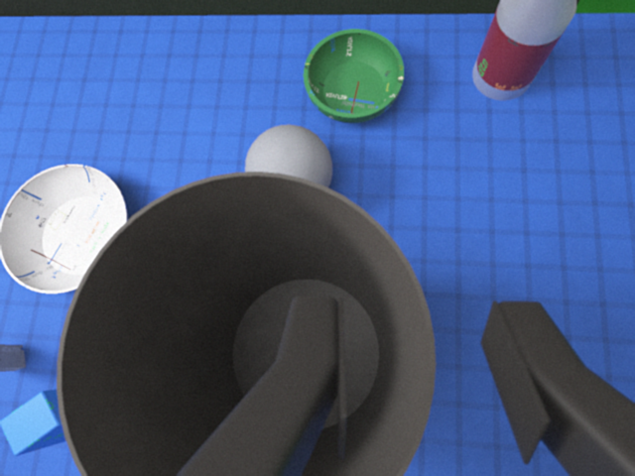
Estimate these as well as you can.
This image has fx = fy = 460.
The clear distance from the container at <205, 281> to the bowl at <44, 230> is 104 mm.
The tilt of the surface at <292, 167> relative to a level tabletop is 24 degrees.
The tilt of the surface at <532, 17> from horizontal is 65 degrees.
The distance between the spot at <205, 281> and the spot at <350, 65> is 245 mm.
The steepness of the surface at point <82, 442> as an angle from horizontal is 89 degrees.
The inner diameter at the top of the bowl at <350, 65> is 75 mm.
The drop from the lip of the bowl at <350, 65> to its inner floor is 24 mm.
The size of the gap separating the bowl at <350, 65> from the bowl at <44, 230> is 171 mm.
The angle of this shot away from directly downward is 15 degrees.
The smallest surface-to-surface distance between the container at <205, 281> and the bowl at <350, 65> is 127 mm.
